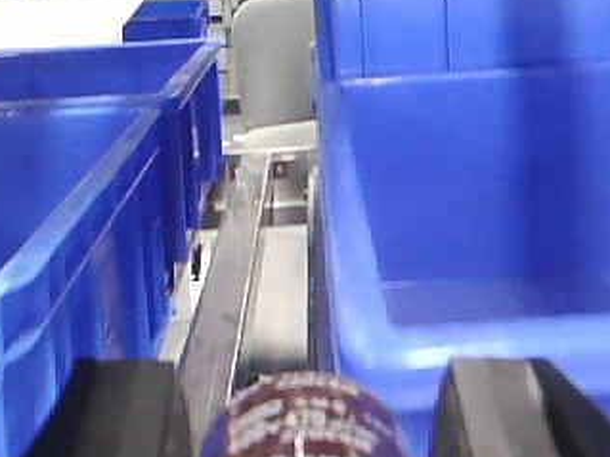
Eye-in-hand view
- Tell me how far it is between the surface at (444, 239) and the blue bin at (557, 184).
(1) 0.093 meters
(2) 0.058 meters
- 1
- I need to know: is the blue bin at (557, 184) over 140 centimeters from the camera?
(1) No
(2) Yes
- 1
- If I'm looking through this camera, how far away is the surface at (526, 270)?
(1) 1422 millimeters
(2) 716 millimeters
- 2
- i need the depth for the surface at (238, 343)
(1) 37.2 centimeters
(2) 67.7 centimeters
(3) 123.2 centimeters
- 2
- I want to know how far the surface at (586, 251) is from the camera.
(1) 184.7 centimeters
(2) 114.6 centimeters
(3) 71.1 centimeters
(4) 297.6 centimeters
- 3
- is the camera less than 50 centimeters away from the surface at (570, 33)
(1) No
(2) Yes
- 1
